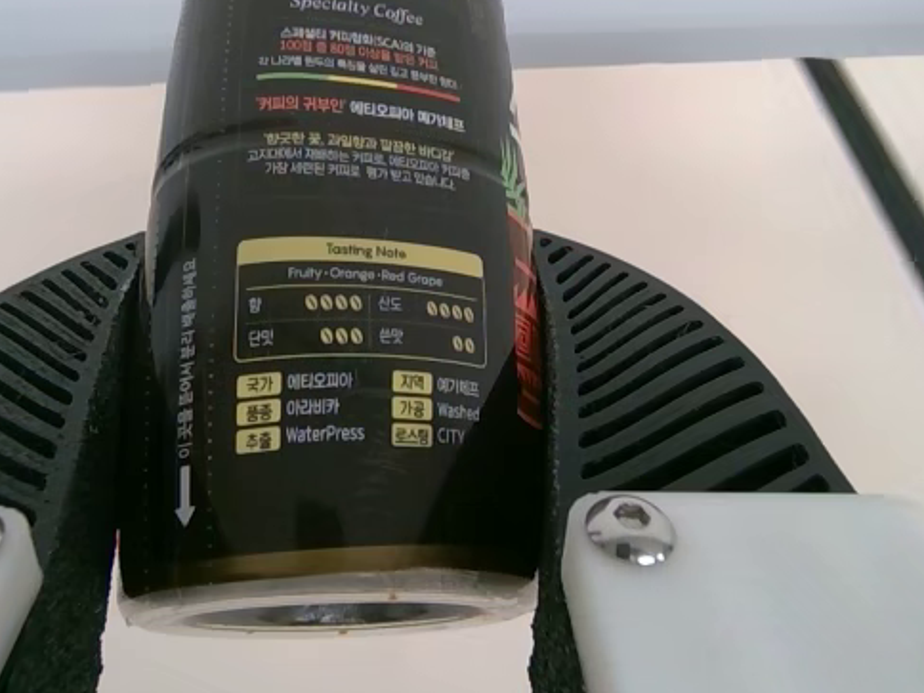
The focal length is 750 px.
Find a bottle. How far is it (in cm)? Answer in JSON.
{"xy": [333, 424], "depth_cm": 8.4}
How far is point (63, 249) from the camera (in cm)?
29.8
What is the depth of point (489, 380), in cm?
9.2
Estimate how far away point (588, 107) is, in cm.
33.2
